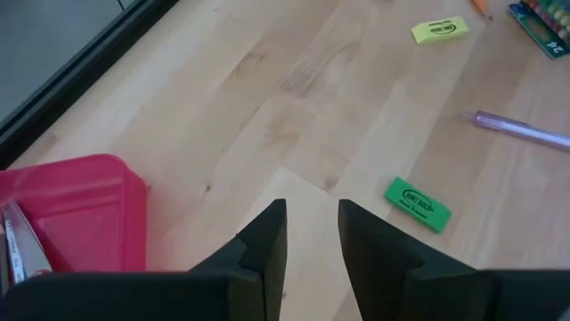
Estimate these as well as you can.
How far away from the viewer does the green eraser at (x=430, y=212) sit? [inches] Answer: ~8.4 inches
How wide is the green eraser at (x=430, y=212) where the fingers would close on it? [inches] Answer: ~0.7 inches
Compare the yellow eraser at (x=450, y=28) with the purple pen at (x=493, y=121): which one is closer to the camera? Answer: the purple pen
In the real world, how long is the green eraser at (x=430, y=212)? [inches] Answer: ~1.9 inches
